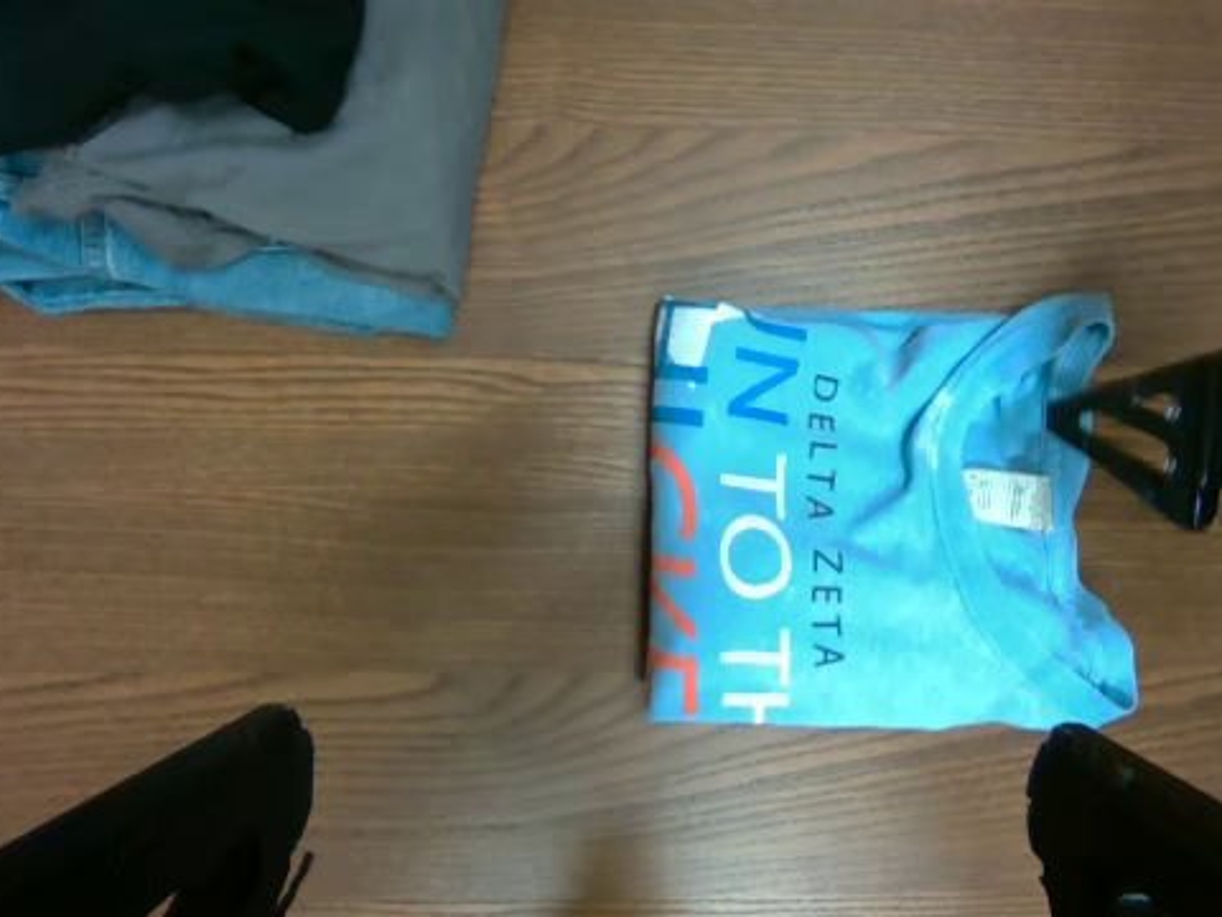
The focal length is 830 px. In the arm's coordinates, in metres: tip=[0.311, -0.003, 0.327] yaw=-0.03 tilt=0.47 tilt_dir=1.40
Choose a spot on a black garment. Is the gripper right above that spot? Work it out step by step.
Black garment: at (16, 72)
Spot straight below the gripper: (627, 531)
Offset right in the picture ≈ -0.231 m
Offset up in the picture ≈ 0.176 m
Picture right, in the arm's axes = (cos(yaw), sin(yaw)) = (cos(-0.03), sin(-0.03)) = (1.000, -0.030)
Picture up, in the arm's axes = (-sin(yaw), cos(yaw)) = (0.030, 1.000)
Move = offset right * picture right + offset up * picture up = -0.231 * (1.000, -0.030) + 0.176 * (0.030, 1.000) = (-0.226, 0.183) m
New position = tip + move = (0.311, -0.003) + (-0.226, 0.183) = (0.085, 0.180) m
Distance to move = sqrt((-0.226)^2 + 0.183^2) = 0.291 m
Lined up (within 0.02 m)? 0.291 >= 0.02, so no
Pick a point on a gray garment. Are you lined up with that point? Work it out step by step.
Gray garment: at (212, 182)
Spot straight below the gripper: (627, 531)
Offset right in the picture ≈ -0.179 m
Offset up in the picture ≈ 0.151 m
Picture right, in the arm's axes = (cos(yaw), sin(yaw)) = (cos(-0.03), sin(-0.03)) = (1.000, -0.030)
Picture up, in the arm's axes = (-sin(yaw), cos(yaw)) = (0.030, 1.000)
Move = offset right * picture right + offset up * picture up = -0.179 * (1.000, -0.030) + 0.151 * (0.030, 1.000) = (-0.174, 0.156) m
New position = tip + move = (0.311, -0.003) + (-0.174, 0.156) = (0.137, 0.153) m
Distance to move = sqrt((-0.174)^2 + 0.156^2) = 0.234 m
Lined up (within 0.02 m)? 0.234 >= 0.02, so no
